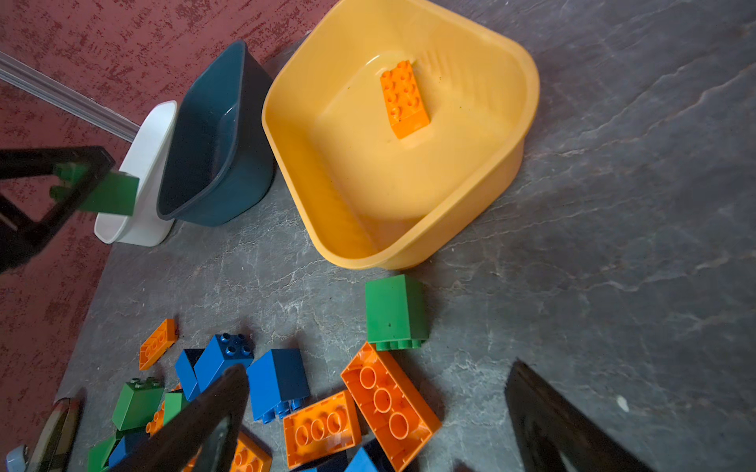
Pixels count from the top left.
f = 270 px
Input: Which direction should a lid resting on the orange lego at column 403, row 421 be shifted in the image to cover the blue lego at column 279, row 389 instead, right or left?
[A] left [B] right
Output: [A] left
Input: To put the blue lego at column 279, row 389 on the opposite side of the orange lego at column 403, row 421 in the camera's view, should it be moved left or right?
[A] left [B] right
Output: [B] right
